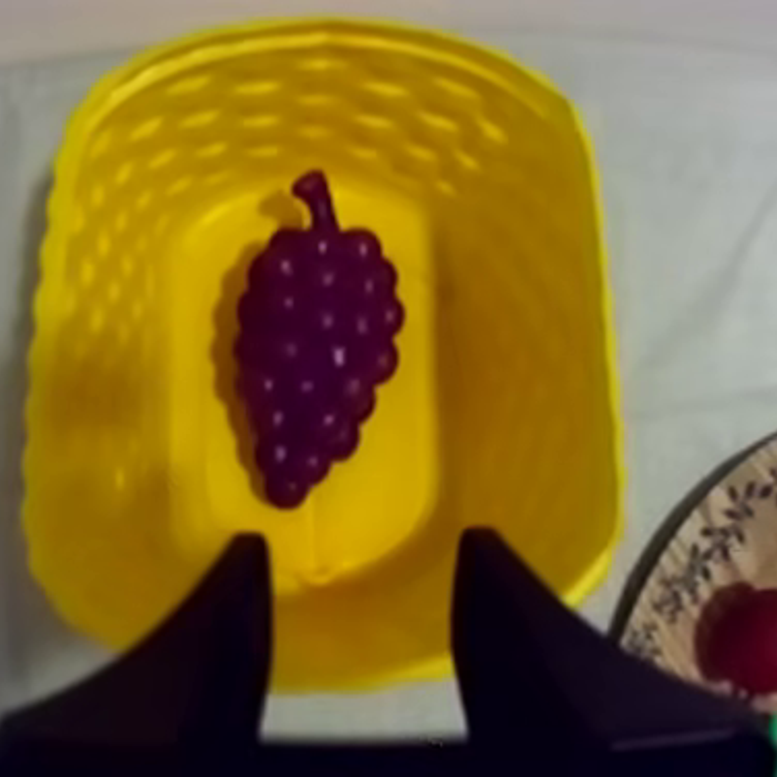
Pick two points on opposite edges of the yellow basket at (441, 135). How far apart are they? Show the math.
Actual size: about 19.1 cm
Edge pixels: (29, 355), (612, 355)
Apparent size = 612 - 29 = 583 px
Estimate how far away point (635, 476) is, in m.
0.36
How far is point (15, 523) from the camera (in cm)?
34.2
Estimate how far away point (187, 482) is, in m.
0.35
